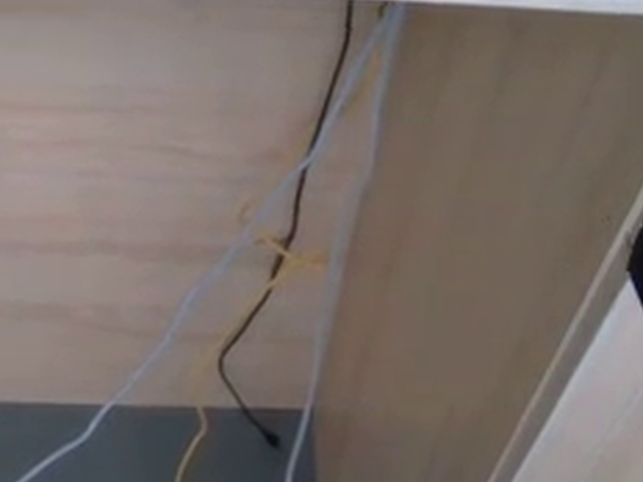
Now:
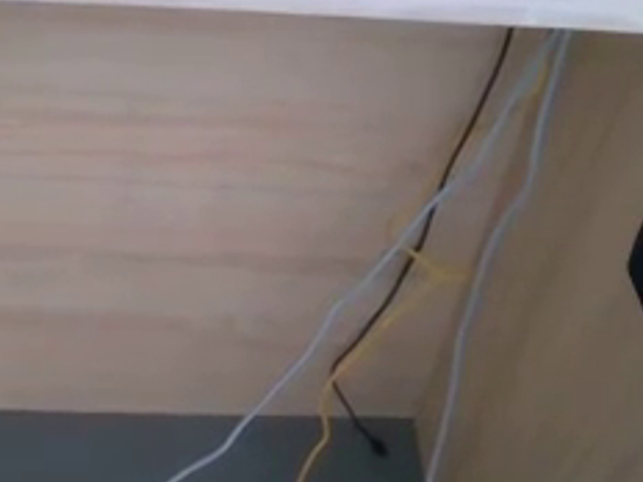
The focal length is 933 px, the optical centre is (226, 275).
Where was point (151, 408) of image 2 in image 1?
[44, 396]
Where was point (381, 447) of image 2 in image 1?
[273, 438]
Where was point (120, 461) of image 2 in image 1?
[9, 448]
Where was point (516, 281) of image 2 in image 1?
[371, 268]
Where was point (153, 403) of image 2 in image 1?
[46, 391]
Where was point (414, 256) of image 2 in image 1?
[286, 244]
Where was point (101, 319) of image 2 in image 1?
out of view
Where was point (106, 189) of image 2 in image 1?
out of view
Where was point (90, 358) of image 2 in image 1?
out of view
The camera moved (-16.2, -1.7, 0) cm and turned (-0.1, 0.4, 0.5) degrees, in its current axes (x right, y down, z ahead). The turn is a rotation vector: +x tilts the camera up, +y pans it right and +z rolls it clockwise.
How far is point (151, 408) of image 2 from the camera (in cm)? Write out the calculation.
Match in image 1: (44, 396)
Lens distortion: small
With the camera's turn undone = (44, 396) rotated by (0.1, -0.4, -0.5) degrees = (38, 396)
Parallax in x = 38 - 151 = -113 px
Pixels from centre = 38 - 226 = -188 px
Depth = (focal length * move right - pixels from centre * move ahead) / parallax = (933 * (-16.2) - (-188) * 0) / (-113) = (-15114.6 - 0) / (-113) = -15114.6 / (-113) = 133.8 cm
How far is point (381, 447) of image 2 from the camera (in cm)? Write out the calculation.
Match in image 1: (273, 438)
Lens distortion: small
With the camera's turn undone = (273, 438) rotated by (0.1, -0.4, -0.5) degrees = (268, 436)
Parallax in x = 268 - 381 = -113 px
Pixels from centre = 268 - 226 = 42 px
Depth = (focal length * move right - pixels from centre * move ahead) / parallax = (933 * (-16.2) - 42 * 0) / (-113) = (-15114.6 - 0) / (-113) = -15114.6 / (-113) = 133.8 cm
